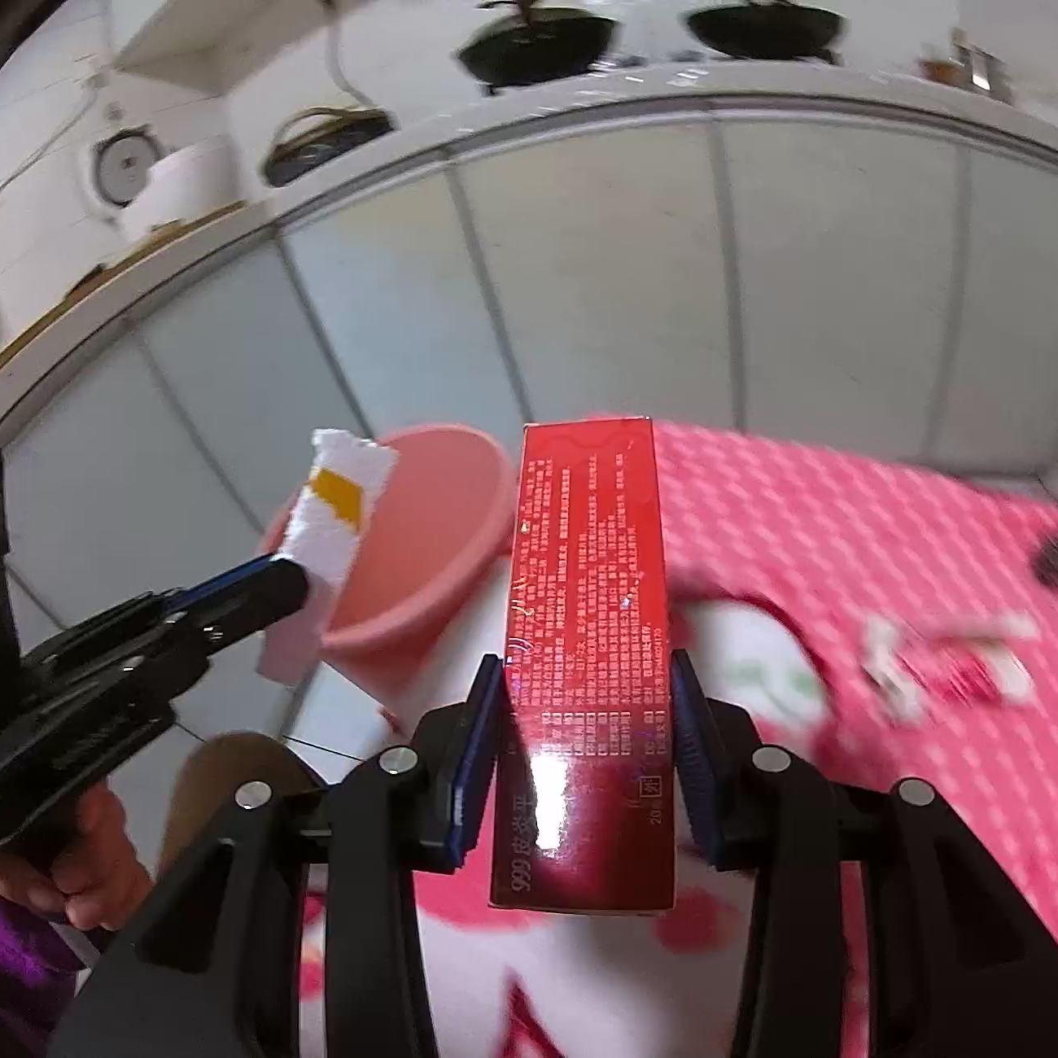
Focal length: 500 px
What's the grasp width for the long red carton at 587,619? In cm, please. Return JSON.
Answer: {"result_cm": 4.4}
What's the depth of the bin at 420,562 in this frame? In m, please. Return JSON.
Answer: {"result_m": 0.496}
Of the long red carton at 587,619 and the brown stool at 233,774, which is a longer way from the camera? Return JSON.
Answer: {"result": "brown stool"}
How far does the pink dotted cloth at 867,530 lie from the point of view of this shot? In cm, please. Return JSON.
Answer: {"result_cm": 25.0}
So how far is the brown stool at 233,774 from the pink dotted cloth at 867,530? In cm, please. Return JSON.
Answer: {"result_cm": 45.4}
